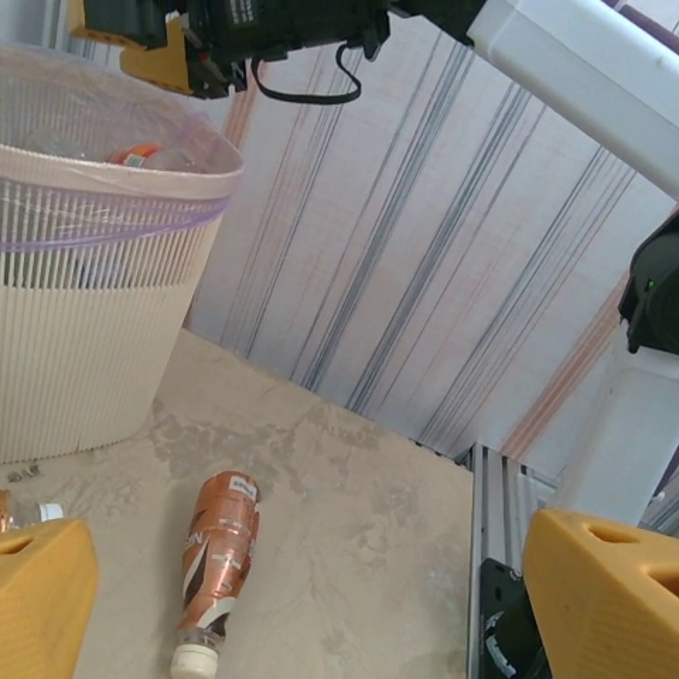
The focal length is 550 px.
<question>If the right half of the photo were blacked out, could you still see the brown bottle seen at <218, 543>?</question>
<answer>Yes</answer>
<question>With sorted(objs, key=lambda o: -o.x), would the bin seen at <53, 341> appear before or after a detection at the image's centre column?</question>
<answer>After</answer>
